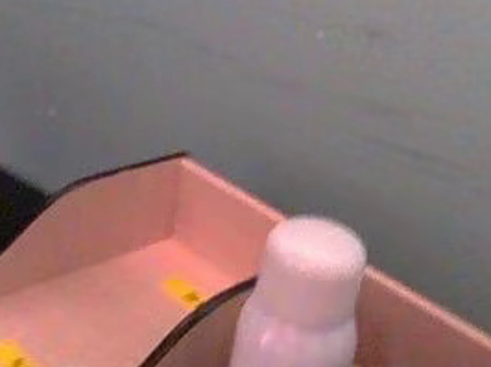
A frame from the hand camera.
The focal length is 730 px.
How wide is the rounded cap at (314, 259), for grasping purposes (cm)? 3.3 centimeters
